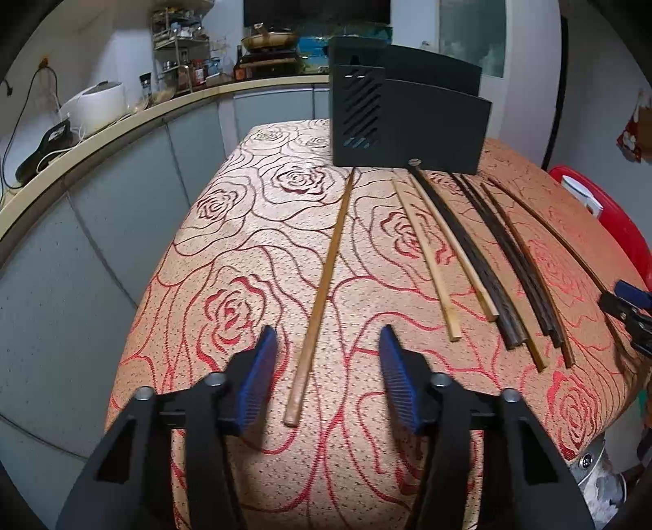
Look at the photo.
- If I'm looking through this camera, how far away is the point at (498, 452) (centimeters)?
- ~4.3 cm
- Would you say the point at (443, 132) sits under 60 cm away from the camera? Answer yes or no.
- Yes
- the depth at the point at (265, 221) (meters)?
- ~0.205 m
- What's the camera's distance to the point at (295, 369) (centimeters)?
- ~11.6 cm
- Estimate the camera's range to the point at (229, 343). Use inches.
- ~4.9 in
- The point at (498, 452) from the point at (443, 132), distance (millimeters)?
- ~319 mm
